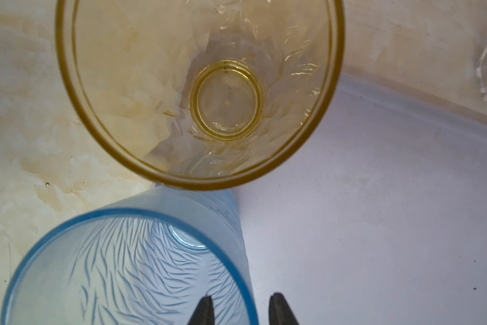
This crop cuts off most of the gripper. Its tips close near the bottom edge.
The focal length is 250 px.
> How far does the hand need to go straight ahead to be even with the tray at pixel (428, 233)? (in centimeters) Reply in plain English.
Along where the gripper points, the separation between its tips and the tray at pixel (428, 233) is 10.6 centimeters.
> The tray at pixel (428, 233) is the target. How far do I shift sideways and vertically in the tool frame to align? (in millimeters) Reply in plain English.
The sideways and vertical offset from the gripper's axis to the tray at pixel (428, 233) is 164 millimeters right and 61 millimeters down.
